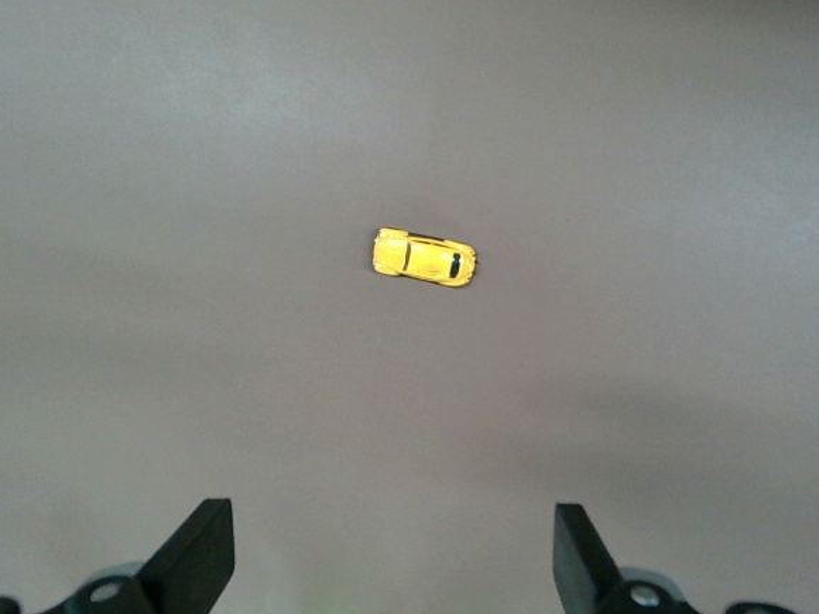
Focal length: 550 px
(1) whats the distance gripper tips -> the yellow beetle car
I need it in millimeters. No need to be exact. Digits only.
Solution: 408
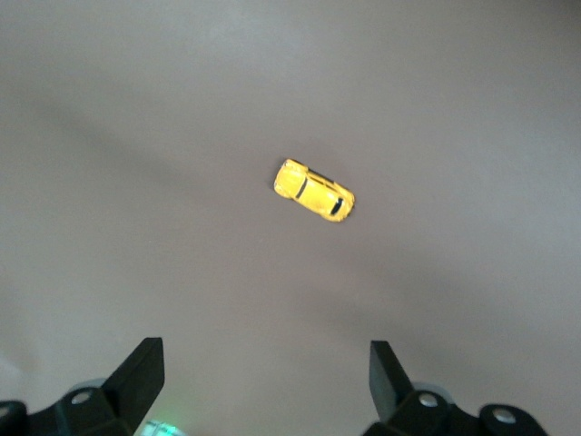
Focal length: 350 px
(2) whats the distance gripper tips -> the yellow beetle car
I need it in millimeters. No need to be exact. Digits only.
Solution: 299
